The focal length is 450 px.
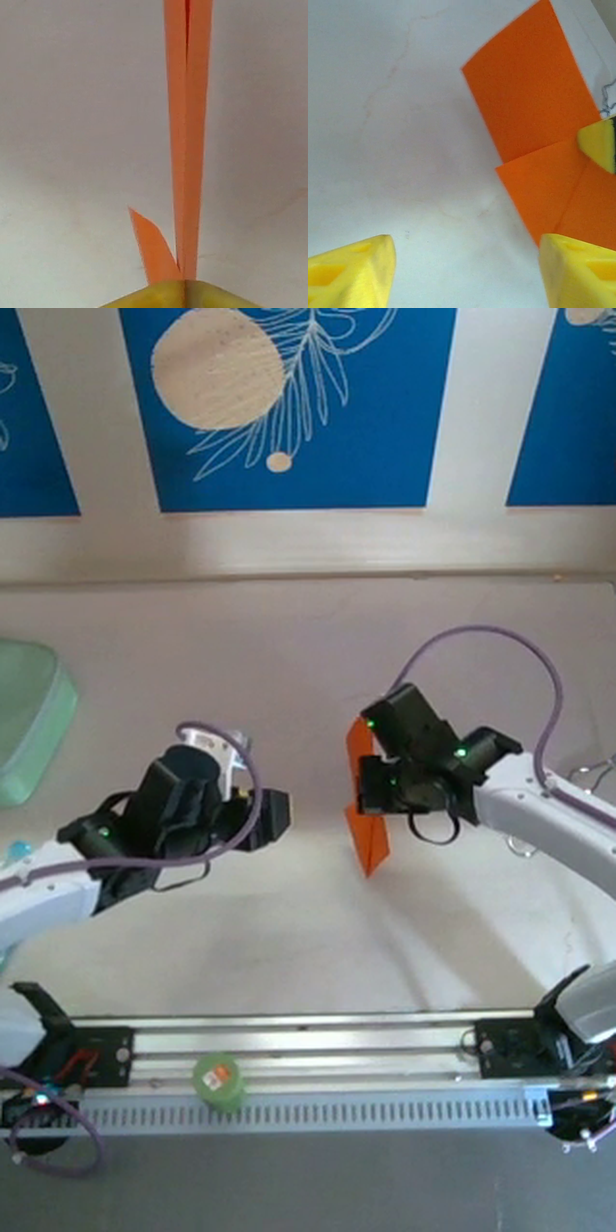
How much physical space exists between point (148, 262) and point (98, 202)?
3.8 centimetres

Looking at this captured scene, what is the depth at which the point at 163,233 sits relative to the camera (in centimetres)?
21.3

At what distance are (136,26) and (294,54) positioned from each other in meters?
0.076

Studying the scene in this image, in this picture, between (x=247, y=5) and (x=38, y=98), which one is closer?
(x=247, y=5)

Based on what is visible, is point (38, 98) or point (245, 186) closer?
point (245, 186)

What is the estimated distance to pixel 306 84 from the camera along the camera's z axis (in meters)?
0.194

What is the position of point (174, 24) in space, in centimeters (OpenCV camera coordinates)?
(1.0, -6.1, 21.0)

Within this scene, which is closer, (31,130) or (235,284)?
(235,284)

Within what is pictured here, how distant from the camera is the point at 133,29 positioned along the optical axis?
215mm

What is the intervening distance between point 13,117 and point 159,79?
0.079 metres

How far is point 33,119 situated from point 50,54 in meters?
0.034

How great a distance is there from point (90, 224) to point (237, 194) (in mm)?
74

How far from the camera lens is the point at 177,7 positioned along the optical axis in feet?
0.687

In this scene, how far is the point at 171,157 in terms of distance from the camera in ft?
0.692

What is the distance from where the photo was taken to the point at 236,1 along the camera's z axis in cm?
20.1

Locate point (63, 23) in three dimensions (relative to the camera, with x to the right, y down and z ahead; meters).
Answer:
(-0.045, -0.065, 0.225)

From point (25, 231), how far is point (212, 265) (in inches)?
3.81

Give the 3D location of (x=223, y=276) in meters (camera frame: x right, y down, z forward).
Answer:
(0.032, 0.056, 0.205)

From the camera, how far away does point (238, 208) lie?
0.203 metres

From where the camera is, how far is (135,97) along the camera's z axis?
0.707 ft

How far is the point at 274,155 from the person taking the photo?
0.198m
